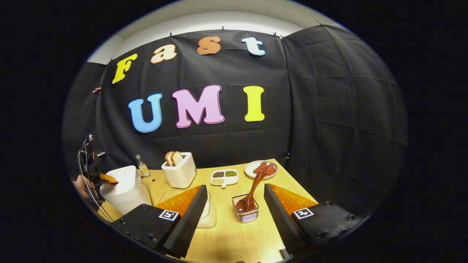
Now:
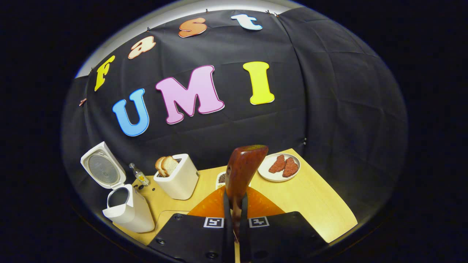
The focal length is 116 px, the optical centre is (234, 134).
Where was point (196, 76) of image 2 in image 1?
[206, 93]
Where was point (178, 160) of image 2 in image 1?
[183, 156]
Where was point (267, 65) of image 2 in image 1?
[262, 90]
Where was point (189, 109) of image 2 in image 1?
[196, 118]
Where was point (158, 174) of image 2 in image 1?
[165, 164]
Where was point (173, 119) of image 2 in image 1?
[182, 124]
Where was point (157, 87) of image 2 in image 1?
[173, 95]
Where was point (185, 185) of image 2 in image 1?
[186, 176]
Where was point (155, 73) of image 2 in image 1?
[173, 83]
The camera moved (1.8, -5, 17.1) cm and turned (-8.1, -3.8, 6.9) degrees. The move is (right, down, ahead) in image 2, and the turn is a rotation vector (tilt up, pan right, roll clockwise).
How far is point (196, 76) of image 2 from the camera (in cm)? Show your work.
Same point in image 1: (206, 93)
Lens distortion: too large to triangulate
Depth by eye ≈ 52.1 cm
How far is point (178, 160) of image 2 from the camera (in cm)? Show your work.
Same point in image 1: (183, 156)
Lens distortion: too large to triangulate
Depth by eye ≈ 49.2 cm
